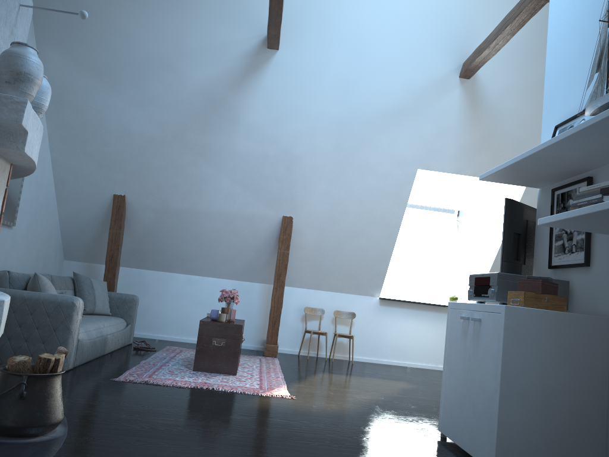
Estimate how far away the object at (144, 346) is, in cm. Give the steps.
Opposite edges: (133, 347), (155, 348)
Actual size ≈ 26.8 cm
Size in pixels = sqrt((155 - 133)^2 + (348 - 347)^2) = 22 px
Focal length ≈ 530 px
Depth = focal length * actual size / size in pixels = 530 * 26.8 / 22 = 645.6 cm
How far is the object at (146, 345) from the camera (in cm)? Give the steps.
Opposite edges: (133, 347), (155, 348)
Actual size ≈ 26.4 cm
Size in pixels = sqrt((155 - 133)^2 + (348 - 347)^2) = 22 px
Depth = focal length * actual size / size in pixels = 530 * 26.4 / 22 = 636.0 cm
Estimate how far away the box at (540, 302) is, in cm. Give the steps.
Opposite edges: (507, 297), (567, 304)
Actual size ≈ 35.3 cm
Size in pixels = sqrt((567 - 507)^2 + (304 - 297)^2) = 60 px
Depth = focal length * actual size / size in pixels = 530 * 35.3 / 60 = 311.8 cm
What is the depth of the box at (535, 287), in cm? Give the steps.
Opposite edges: (518, 284), (558, 288)
Actual size ≈ 23.5 cm
Size in pixels = sqrt((558 - 518)^2 + (288 - 284)^2) = 40 px
Depth = focal length * actual size / size in pixels = 530 * 23.5 / 40 = 311.4 cm
